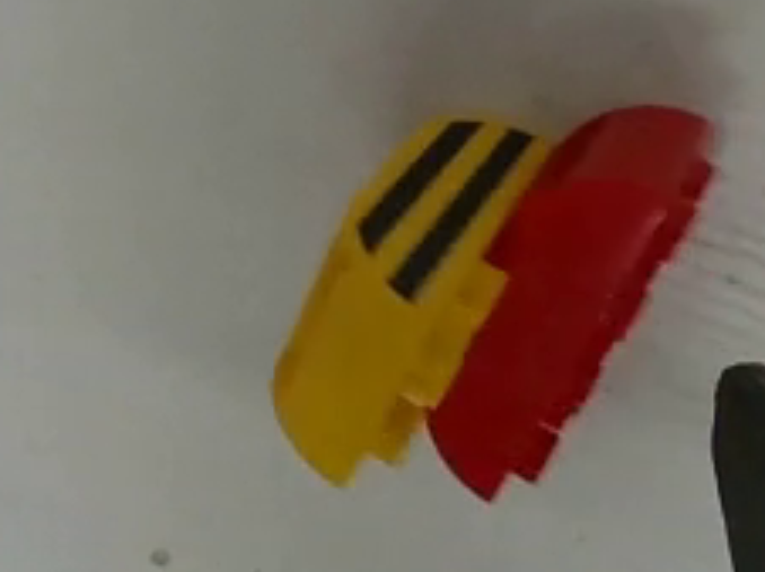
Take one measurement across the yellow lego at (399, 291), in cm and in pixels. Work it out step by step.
Real span ≈ 2.2 cm
Edges: (329, 257), (475, 329)
Apparent span = sqrt((475 - 329)^2 + (329 - 257)^2) = 163 px
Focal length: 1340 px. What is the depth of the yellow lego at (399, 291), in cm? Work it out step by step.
Depth = focal length * real span / apparent span = 1340 * 2.2 / 163 = 18.1 cm
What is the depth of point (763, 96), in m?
0.205
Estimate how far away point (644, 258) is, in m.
0.192
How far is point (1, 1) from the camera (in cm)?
25.2
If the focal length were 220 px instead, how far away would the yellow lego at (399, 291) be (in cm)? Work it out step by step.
Depth = focal length * real span / apparent span = 220 * 2.2 / 163 = 3.0 cm
